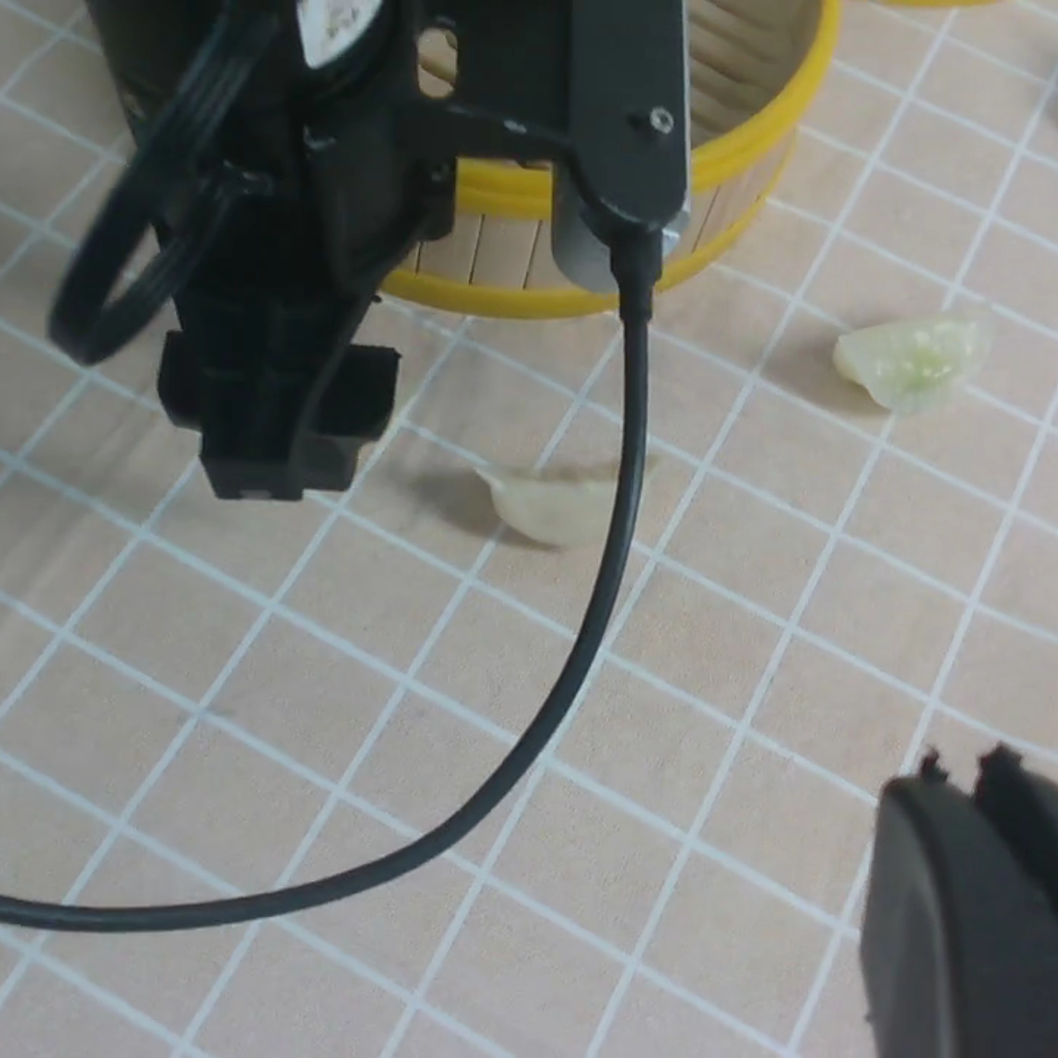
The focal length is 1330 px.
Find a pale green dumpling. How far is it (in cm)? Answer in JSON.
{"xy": [914, 357], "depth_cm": 45.1}
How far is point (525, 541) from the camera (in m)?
0.432
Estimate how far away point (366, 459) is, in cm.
44.1
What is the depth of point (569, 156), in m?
0.275
